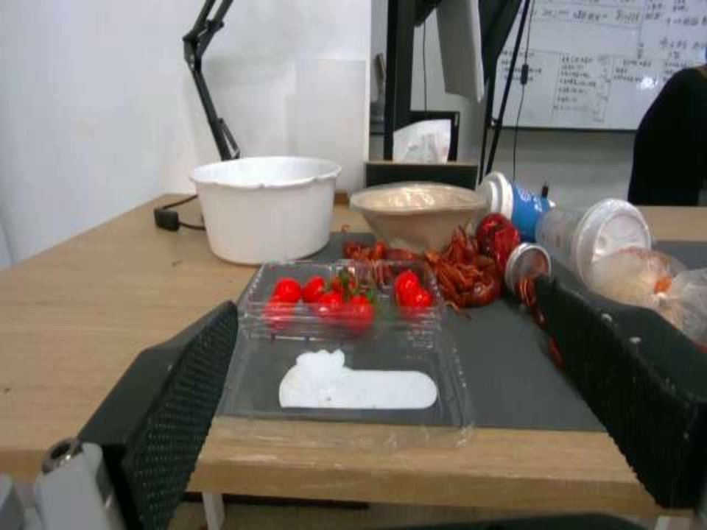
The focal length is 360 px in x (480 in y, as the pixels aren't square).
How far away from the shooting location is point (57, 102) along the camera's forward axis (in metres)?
0.803

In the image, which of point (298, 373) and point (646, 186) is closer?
point (298, 373)

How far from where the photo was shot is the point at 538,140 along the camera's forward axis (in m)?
2.813

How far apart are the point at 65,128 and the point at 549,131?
2733 millimetres

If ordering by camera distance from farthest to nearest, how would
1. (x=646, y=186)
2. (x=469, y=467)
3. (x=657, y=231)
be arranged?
(x=646, y=186), (x=657, y=231), (x=469, y=467)

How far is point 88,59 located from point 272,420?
0.860 m

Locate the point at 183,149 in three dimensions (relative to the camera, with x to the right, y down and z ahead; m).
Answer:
(-0.402, -0.209, 0.825)

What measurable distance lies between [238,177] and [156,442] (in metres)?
0.585

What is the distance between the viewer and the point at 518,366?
31.4 centimetres

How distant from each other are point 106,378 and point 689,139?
6.746ft

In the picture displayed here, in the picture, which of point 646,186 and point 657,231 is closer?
point 657,231

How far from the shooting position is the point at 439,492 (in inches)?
9.01

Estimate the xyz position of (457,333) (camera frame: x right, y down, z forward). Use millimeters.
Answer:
(100, 48, 357)

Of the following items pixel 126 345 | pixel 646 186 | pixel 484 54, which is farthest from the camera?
pixel 646 186

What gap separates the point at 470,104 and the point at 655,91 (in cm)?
122.8

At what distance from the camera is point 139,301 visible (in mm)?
408

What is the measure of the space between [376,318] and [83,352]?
0.891ft

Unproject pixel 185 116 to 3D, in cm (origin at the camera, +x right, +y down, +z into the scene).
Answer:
(-39.0, -26.1, 80.6)

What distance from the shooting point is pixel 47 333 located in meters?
0.349

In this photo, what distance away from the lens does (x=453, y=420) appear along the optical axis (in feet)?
0.838

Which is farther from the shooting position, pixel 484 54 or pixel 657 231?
pixel 484 54

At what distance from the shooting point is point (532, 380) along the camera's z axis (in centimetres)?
29.7

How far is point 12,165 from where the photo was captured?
84.5 cm
